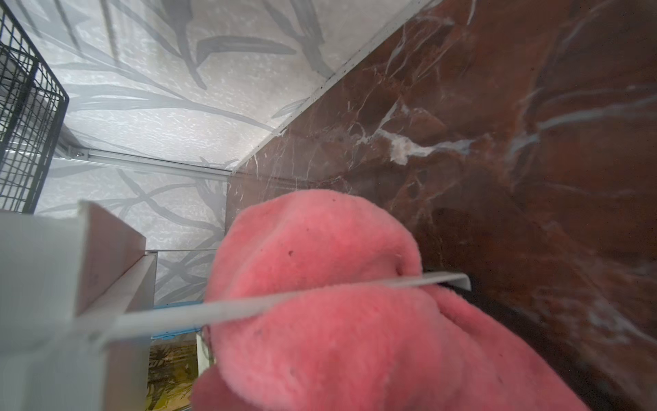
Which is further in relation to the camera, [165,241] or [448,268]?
[165,241]

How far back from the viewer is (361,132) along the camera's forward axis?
228 mm

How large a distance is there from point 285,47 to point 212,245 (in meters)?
0.668

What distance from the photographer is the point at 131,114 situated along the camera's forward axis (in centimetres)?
45.0

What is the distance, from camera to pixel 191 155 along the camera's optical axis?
2.174 feet

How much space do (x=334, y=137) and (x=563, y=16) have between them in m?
0.187

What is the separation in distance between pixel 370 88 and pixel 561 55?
0.441ft

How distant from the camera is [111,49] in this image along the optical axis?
295 mm

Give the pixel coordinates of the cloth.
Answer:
(319, 302)

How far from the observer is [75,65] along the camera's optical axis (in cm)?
32.2

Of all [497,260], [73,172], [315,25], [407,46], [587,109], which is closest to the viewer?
[587,109]

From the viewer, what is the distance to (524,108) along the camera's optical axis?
121 millimetres

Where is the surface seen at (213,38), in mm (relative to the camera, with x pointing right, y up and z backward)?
(-126, 183, -269)

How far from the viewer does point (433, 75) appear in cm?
16.5

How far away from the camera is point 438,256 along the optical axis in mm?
155

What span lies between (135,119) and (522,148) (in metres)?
0.609

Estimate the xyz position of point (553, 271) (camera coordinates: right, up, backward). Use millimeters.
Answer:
(109, -29, -108)

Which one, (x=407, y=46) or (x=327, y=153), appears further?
(x=327, y=153)
